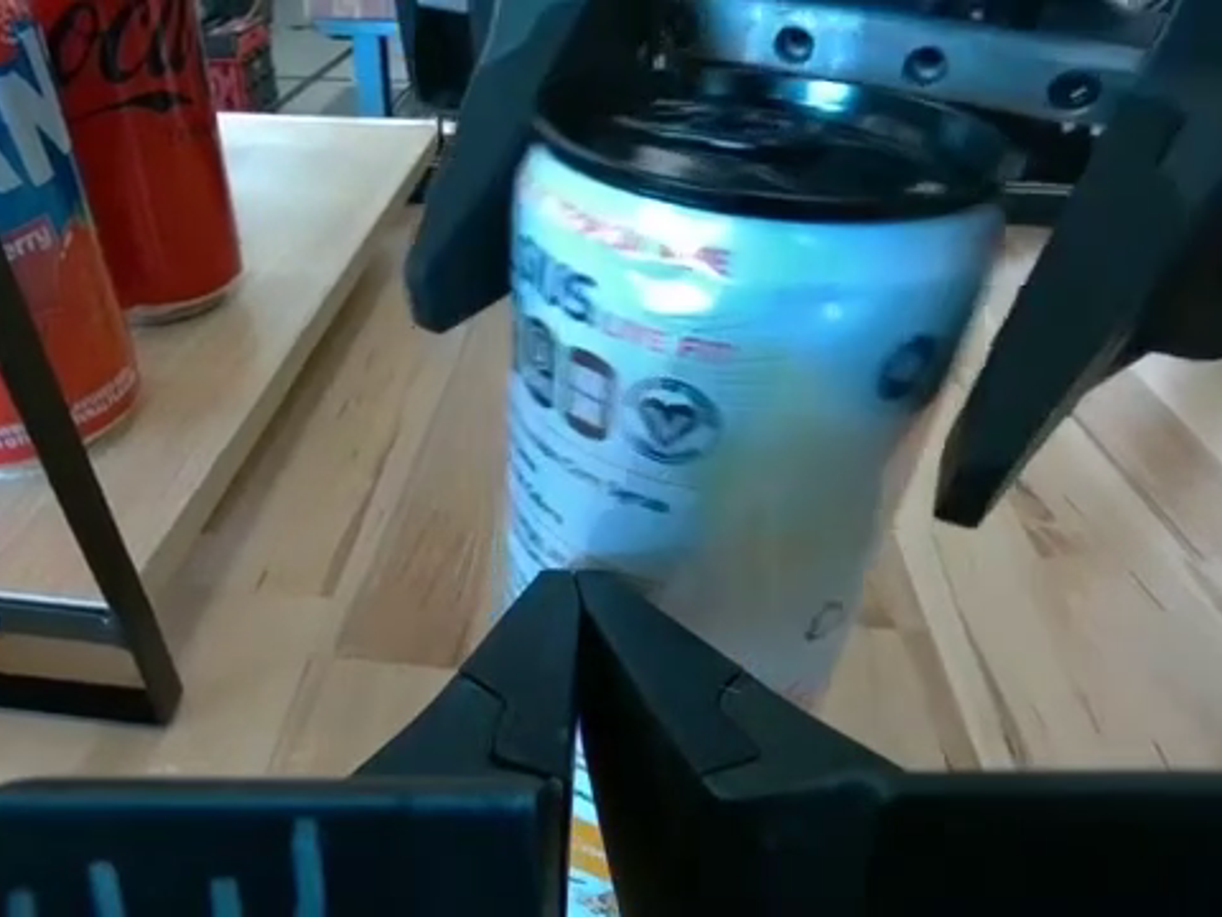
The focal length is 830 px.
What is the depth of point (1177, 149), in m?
0.085
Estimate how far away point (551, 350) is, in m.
0.102
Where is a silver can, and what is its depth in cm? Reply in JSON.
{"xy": [759, 225], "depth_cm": 8.4}
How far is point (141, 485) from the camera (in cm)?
22.1
